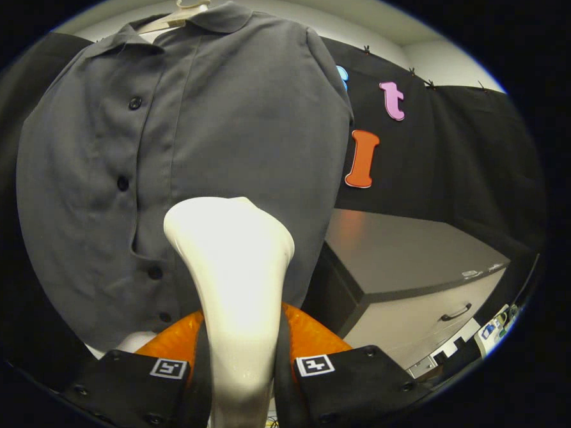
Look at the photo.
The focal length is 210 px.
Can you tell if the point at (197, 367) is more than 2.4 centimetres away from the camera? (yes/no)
yes
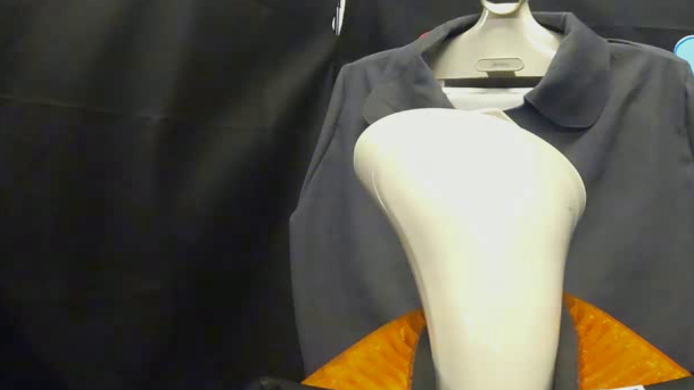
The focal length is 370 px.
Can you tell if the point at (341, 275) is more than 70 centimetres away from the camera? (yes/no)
no
